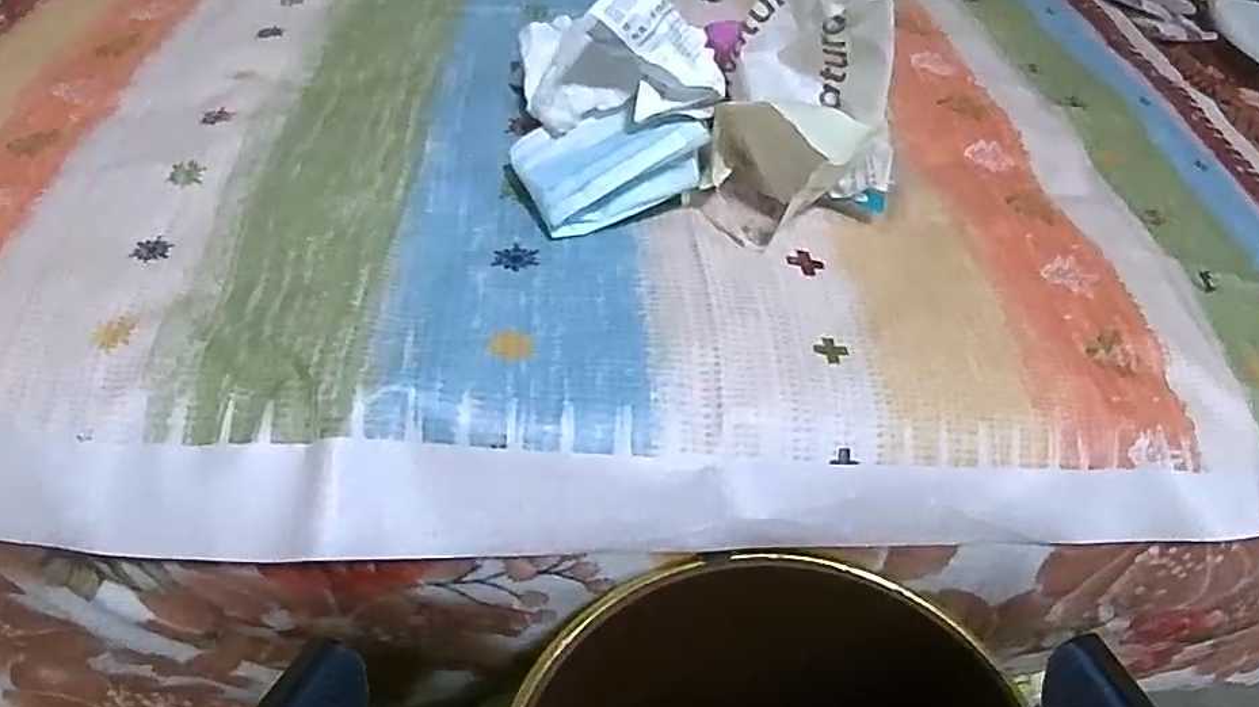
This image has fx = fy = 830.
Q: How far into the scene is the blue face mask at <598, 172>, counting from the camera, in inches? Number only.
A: 15.2
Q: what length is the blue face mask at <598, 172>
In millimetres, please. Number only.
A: 90
